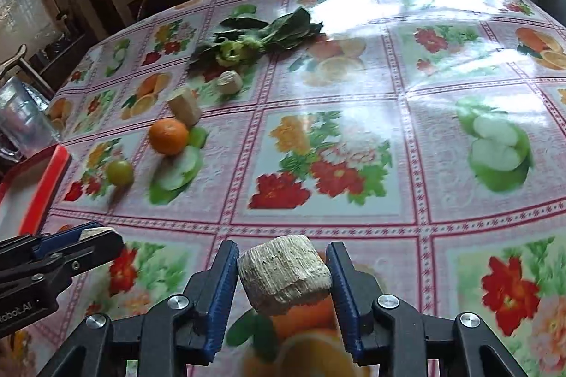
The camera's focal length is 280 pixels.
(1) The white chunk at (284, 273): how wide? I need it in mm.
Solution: Approx. 31 mm
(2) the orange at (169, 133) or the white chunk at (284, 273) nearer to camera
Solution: The white chunk
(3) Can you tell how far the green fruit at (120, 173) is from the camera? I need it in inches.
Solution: Approx. 8.9 in
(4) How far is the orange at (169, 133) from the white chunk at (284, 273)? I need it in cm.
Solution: Approx. 17.3 cm
